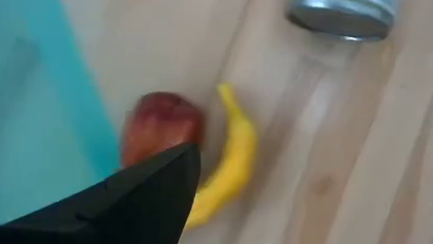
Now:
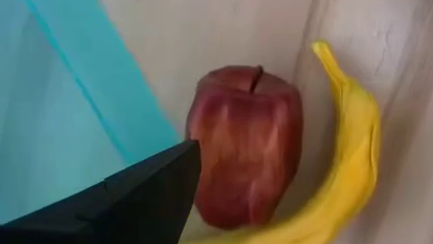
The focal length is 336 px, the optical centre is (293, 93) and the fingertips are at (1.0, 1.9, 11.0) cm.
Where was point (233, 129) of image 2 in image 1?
[155, 132]
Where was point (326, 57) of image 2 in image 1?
[226, 93]
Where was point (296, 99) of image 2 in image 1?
[198, 118]
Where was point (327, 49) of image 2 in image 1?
[228, 89]
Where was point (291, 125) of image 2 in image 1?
[193, 135]
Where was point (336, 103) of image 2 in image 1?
[227, 125]
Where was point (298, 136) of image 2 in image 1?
[199, 142]
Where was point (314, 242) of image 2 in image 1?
[200, 213]
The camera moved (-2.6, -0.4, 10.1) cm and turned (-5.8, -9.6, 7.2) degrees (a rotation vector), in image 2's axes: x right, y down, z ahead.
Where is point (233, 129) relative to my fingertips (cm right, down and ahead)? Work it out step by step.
In image 1: (155, 132)
Lens distortion: small
Without the rotation = (155, 132) rotated by (5.8, 9.6, -7.2) degrees = (221, 109)
Shift in y = 109 - 129 = -20 px
Pixels from centre = 109 - 93 = 16 px
Depth = (focal length × move down - pixels from centre × move ahead) / shift = (336 × (-0.4) - 16 × 10.1) / (-20) = (-134.4 - 161.6) / (-20) = -296 / (-20) = 14.8 cm
Right of the camera = (x - centre x) × depth / focal length = (233 - 293) × 14.8 / 336 = -2.6 cm
Down from the camera = (y - centre y) × depth / focal length = (129 - 93) × 14.8 / 336 = 1.6 cm
From the fingertips = (right, down, depth) - fingertips = (-2.6, 1.6, 14.8) - (1.0, 1.9, 11.0) = (-3.6, -0.3, 3.8) cm
Between the fingers? no
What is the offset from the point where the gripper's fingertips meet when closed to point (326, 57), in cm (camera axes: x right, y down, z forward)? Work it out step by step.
In image 1: (226, 93)
Lens distortion: small
Without the rotation = (226, 93) rotated by (5.8, 9.6, -7.2) degrees = (281, 64)
Shift in x = 281 - 326 = -45 px
Pixels from centre = 281 - 293 = -12 px
Depth = (focal length × move right - pixels from centre × move ahead) / shift = (336 × (-2.6) - (-12) × 10.1) / (-45) = (-873.6 - (-121.2)) / (-45) = -752.4 / (-45) = 16.7 cm
Right of the camera = (x - centre x) × depth / focal length = (326 - 293) × 16.7 / 336 = 1.6 cm
Down from the camera = (y - centre y) × depth / focal length = (57 - 93) × 16.7 / 336 = -1.8 cm
From the fingertips = (right, down, depth) - fingertips = (1.6, -1.8, 16.7) - (1.0, 1.9, 11.0) = (0.6, -3.7, 5.7) cm
Between the fingers? no
